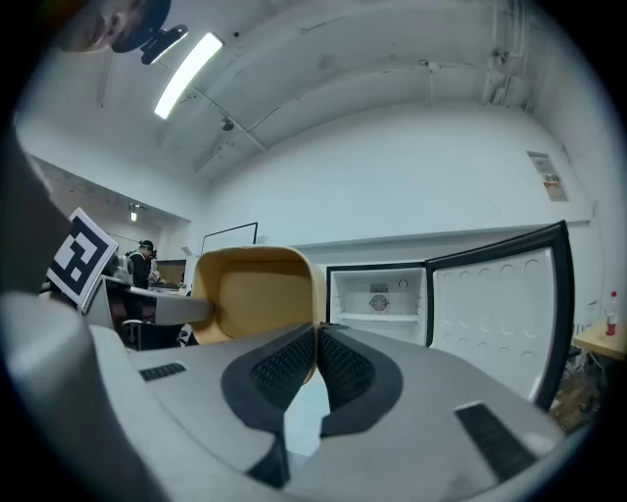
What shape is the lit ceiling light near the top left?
It is a long, narrow strip that looks roughly rectangular.

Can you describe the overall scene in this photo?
A gripper is holding a yellowish bin in a white room, with a small fridge standing open nearby. A person in dark clothing is at a desk area in the background on the left. A long ceiling light shines overhead.

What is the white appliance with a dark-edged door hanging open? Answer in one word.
Fridge

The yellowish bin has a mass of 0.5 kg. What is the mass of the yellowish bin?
The yellowish bin has a mass of 0.5 kg.

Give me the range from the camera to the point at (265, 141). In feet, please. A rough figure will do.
5ft

